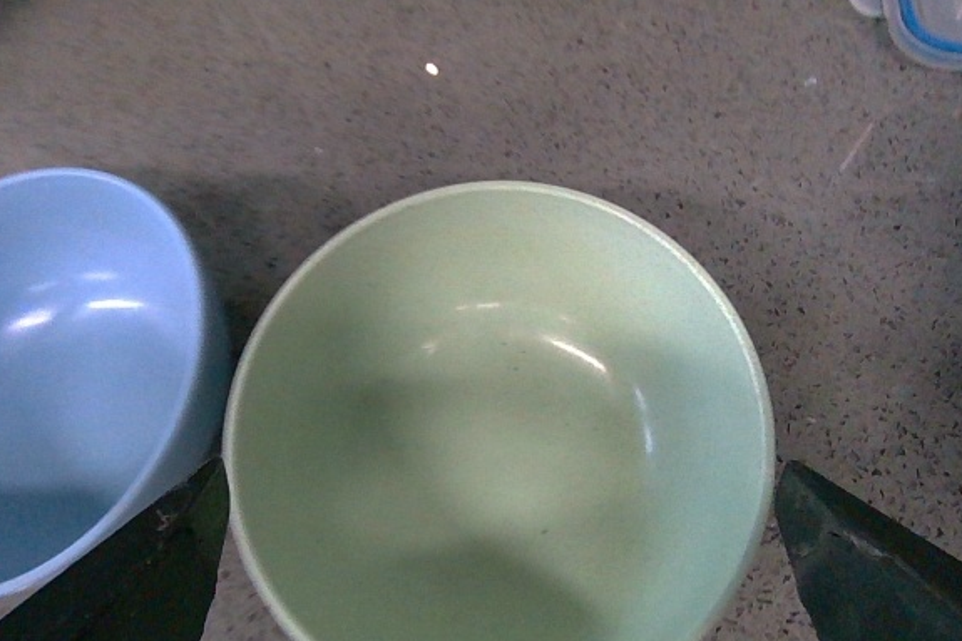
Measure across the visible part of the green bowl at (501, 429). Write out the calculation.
True span ≈ 12.7 cm
Edge pixels: (225, 451), (772, 451)
Span in pixels = 772 − 225 = 547 px
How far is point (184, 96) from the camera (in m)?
0.294
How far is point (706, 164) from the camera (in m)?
0.234
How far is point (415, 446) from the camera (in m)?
0.217
